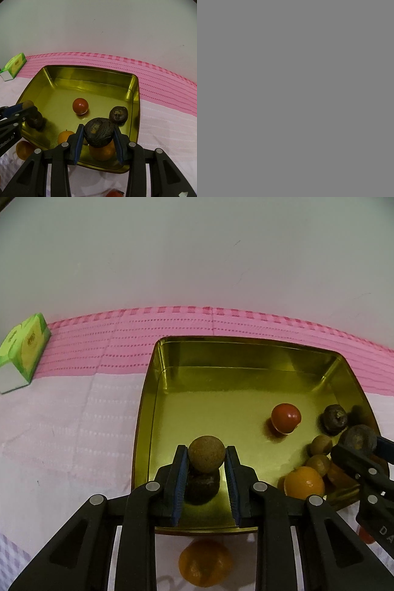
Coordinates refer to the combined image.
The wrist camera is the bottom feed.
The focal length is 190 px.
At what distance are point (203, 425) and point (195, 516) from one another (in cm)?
8.7

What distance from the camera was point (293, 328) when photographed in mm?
281

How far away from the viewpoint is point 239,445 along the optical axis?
16.9cm

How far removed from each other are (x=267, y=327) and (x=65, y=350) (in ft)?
1.110

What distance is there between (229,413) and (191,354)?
7.5cm

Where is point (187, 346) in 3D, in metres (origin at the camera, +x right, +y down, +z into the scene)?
(-0.011, -0.050, 0.190)

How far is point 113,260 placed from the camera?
224mm

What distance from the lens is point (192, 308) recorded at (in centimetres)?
29.3

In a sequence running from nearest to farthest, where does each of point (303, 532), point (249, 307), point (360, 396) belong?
point (303, 532)
point (360, 396)
point (249, 307)

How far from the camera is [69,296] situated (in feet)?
0.859

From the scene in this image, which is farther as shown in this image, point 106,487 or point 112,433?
point 112,433

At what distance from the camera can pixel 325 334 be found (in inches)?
10.94

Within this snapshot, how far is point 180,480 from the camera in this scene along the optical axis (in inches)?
3.41

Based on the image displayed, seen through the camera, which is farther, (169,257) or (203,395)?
(169,257)

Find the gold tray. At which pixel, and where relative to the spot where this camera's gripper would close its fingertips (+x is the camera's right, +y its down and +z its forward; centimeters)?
(144, 415), offset (-4.6, -2.4, 1.3)

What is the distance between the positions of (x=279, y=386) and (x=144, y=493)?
19.5cm

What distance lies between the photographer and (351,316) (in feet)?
0.856

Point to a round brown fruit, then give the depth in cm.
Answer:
[206, 454], 10.5 cm

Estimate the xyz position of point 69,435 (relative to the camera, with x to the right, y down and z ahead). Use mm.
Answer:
(-141, 44, 167)
